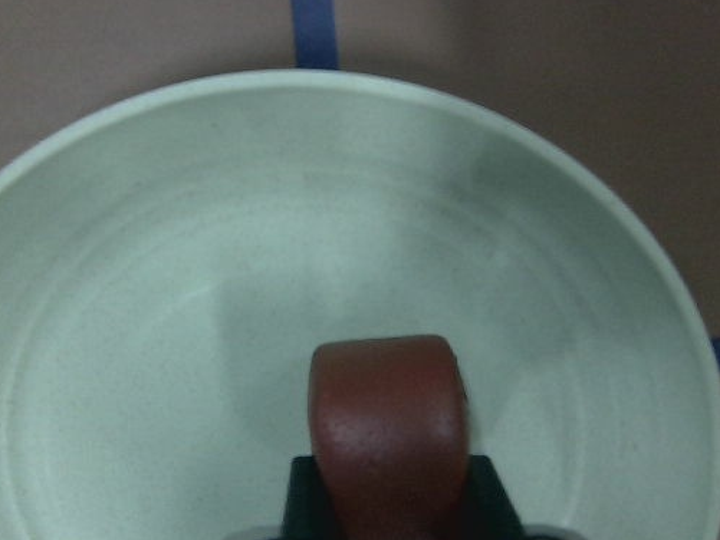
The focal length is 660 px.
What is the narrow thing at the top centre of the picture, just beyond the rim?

A blue strip, possibly tape

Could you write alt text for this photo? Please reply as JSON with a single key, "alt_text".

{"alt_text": "Wrist camera view of a reddish-brown object at the gripper, above a pale round dish on a brown surface"}

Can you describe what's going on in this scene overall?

A reddish-brown, smooth object with rounded edges appears at the dark gripper at the bottom of the view. Behind it is a large, pale round dish that looks empty otherwise. The dish sits on a brownish surface with a blue strip on it.

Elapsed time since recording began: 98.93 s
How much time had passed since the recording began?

98.93 s had passed since the recording began.

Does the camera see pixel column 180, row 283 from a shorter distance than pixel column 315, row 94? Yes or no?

no

